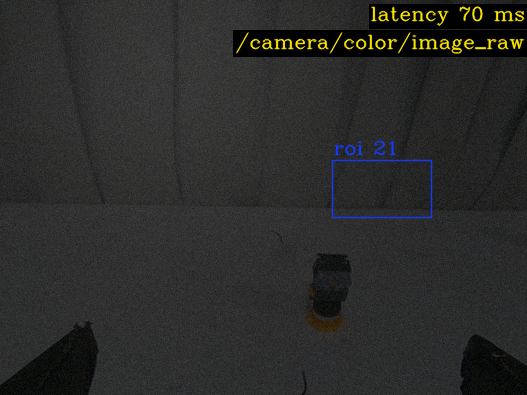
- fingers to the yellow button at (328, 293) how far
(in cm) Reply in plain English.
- Roughly 36.1 cm.
